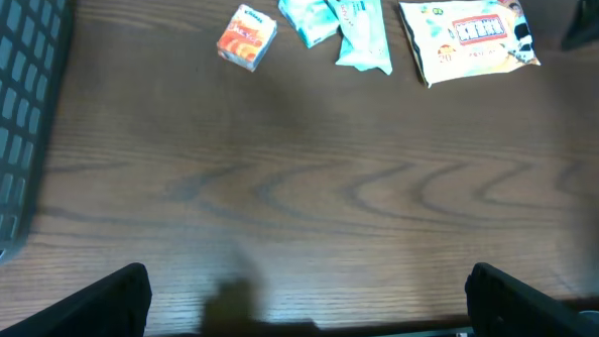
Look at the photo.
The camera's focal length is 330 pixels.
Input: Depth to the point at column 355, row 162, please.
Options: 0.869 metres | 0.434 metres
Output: 0.434 metres
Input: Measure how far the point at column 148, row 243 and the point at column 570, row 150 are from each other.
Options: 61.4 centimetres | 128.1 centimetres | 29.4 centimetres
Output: 61.4 centimetres
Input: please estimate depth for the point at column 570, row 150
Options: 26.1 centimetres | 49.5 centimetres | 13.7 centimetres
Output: 49.5 centimetres
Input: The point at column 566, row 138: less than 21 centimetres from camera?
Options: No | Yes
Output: No
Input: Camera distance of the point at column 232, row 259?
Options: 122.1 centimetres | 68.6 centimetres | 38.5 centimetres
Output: 38.5 centimetres
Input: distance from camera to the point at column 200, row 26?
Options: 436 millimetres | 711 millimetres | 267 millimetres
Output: 436 millimetres
